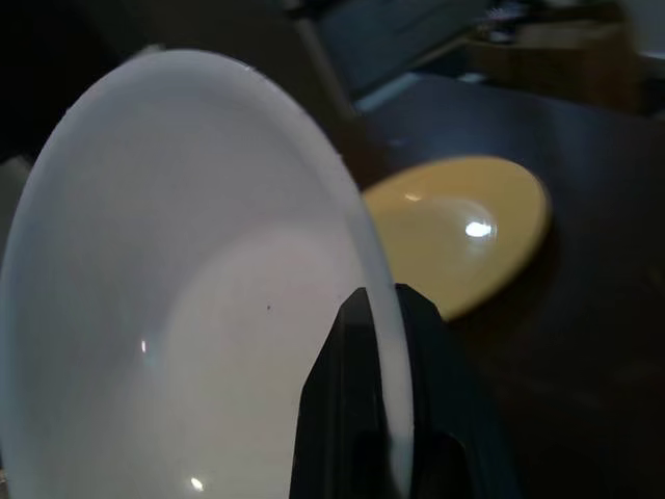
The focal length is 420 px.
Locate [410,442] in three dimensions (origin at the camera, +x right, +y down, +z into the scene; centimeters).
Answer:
(1.2, 3.0, 6.3)

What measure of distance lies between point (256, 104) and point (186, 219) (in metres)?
0.074

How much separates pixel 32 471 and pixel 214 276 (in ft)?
0.272

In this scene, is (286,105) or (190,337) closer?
(286,105)

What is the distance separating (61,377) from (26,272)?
0.038m

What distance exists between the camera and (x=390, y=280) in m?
0.073

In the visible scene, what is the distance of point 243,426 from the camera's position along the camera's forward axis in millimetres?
135

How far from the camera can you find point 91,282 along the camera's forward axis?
146 mm

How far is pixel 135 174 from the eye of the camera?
131 millimetres

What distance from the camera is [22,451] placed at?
0.439 feet

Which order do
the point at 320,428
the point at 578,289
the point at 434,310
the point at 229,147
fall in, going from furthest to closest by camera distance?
the point at 578,289 → the point at 229,147 → the point at 434,310 → the point at 320,428

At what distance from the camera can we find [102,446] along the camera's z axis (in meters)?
0.142

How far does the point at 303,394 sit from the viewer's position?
2.74 inches

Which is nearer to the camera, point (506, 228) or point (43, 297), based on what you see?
point (43, 297)

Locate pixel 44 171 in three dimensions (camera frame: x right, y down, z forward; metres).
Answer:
(-0.088, -0.022, 0.127)

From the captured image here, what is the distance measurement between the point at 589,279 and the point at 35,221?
0.270 metres

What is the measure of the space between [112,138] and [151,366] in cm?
8.1

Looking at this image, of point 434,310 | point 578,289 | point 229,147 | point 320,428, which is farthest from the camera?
point 578,289

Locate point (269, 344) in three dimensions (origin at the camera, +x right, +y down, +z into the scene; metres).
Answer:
(-0.020, 0.031, 0.131)

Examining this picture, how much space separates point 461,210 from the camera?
1.149 ft

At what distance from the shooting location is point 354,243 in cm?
7.4

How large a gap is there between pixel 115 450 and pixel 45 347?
0.043m

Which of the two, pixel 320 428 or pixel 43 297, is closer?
pixel 320 428
